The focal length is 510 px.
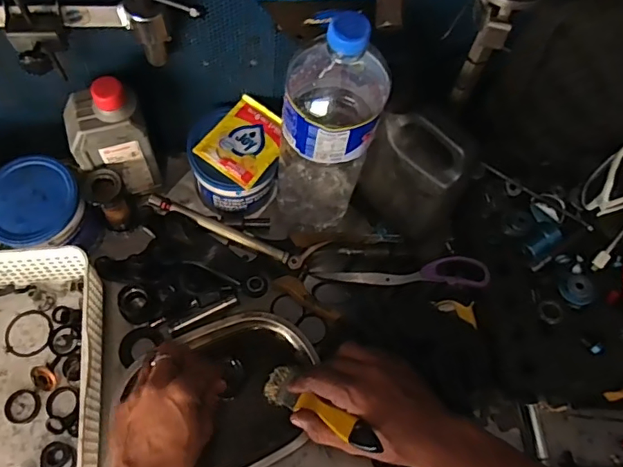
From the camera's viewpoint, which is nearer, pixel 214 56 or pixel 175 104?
pixel 214 56

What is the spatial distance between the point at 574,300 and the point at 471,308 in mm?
104

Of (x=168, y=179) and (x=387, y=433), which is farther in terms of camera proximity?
(x=168, y=179)

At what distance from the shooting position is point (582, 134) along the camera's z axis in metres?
0.61

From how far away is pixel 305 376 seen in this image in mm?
485

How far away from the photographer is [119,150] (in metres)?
0.53

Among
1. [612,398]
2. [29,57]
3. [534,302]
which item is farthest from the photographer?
[534,302]

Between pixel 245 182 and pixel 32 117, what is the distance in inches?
9.96

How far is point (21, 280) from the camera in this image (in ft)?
1.84

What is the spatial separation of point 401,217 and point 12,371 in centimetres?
47.0

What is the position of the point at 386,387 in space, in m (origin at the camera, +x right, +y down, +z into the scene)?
(0.065, 0.135, 0.450)

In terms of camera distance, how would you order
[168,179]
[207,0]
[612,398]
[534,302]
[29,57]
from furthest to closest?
[168,179], [534,302], [612,398], [207,0], [29,57]

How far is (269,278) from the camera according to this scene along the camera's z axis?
23.58 inches

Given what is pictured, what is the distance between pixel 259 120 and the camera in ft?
1.91

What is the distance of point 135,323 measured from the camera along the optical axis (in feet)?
1.85

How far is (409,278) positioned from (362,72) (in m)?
0.24

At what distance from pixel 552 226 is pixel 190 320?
0.42 metres

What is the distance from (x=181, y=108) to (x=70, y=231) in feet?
0.63

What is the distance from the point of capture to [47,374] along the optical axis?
52.3 cm

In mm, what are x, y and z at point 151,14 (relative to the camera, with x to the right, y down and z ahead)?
(-138, -189, 427)

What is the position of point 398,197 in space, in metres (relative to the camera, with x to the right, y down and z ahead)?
(0.096, -0.040, 0.573)

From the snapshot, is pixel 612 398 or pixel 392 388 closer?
pixel 392 388

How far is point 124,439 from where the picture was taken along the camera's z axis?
0.43 metres
